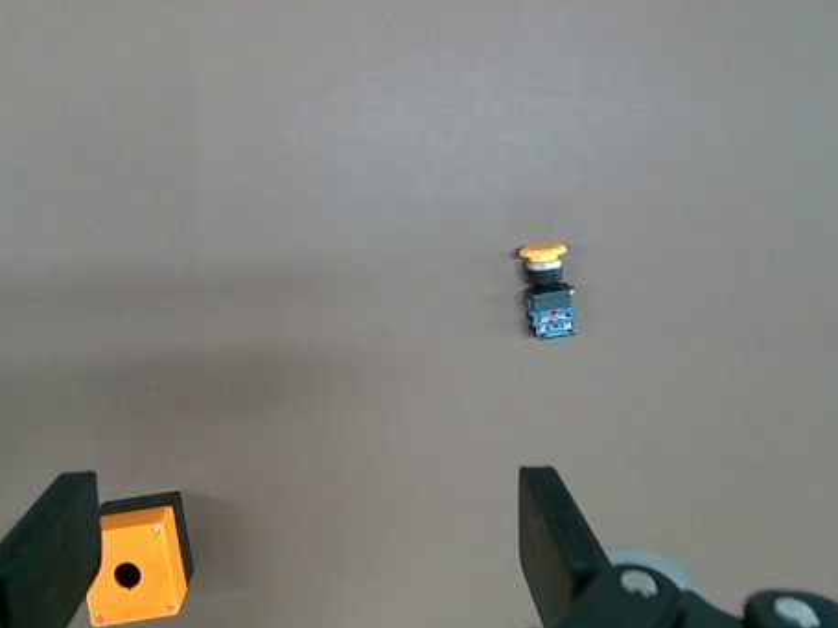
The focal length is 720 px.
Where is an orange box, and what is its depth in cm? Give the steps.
Position in the image: (144, 573)
Opposite edges: (125, 499), (145, 619)
Size in the image = sqrt((145 - 125)**2 + (619 - 499)**2) = 122 px
Actual size ~ 9.8 cm
Depth = focal length * actual size / size in the image = 720 * 9.8 / 122 = 57.8 cm
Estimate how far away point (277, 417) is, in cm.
62.9
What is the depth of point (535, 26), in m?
0.62
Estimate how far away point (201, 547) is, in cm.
63.4
